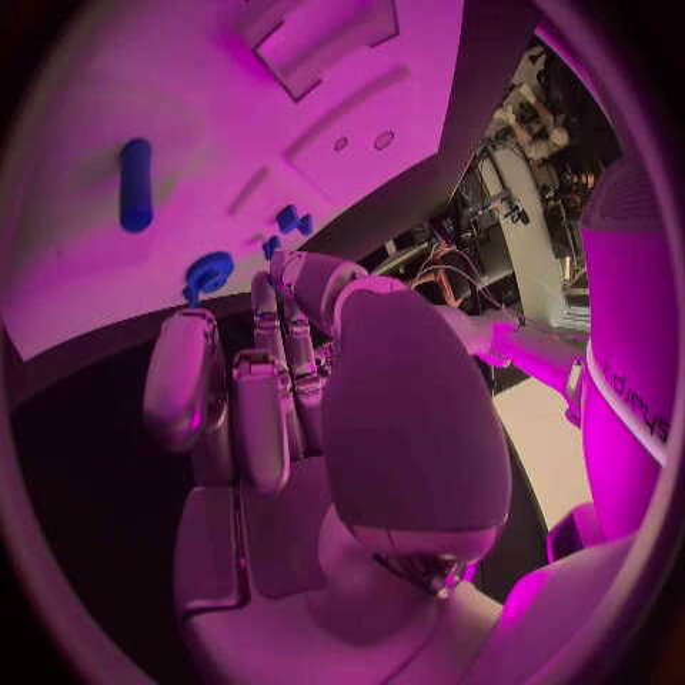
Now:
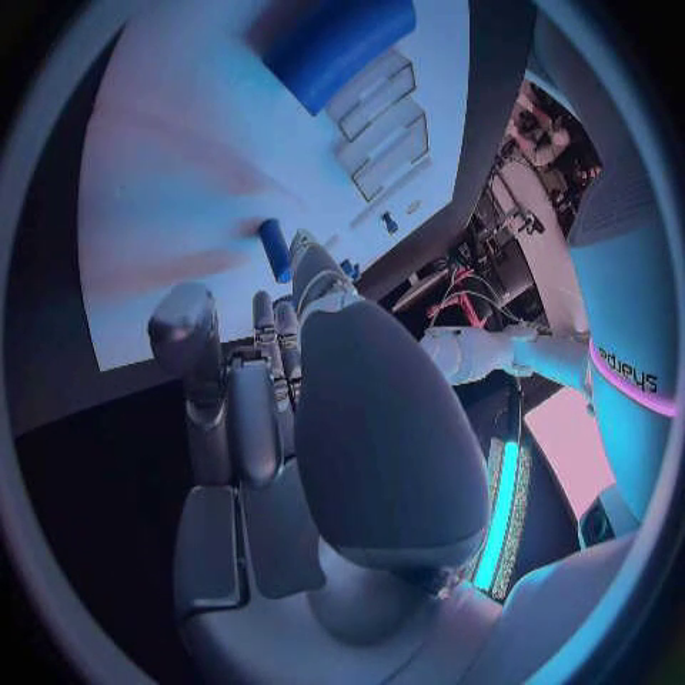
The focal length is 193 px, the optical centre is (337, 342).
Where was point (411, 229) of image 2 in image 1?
[384, 176]
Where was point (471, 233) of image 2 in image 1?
[457, 206]
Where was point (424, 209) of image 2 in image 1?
[400, 151]
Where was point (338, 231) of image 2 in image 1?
[268, 163]
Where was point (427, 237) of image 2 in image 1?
[405, 196]
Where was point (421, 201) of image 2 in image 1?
[396, 137]
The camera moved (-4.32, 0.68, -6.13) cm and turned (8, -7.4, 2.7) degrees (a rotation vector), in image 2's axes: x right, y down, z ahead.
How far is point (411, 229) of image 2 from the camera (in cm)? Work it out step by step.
Same point in image 1: (384, 176)
Lens distortion: too large to triangulate
Estimated depth ≈ 28.8 cm
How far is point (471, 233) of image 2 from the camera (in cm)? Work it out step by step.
Same point in image 1: (457, 206)
Lens distortion: too large to triangulate
Estimated depth ≈ 50.2 cm
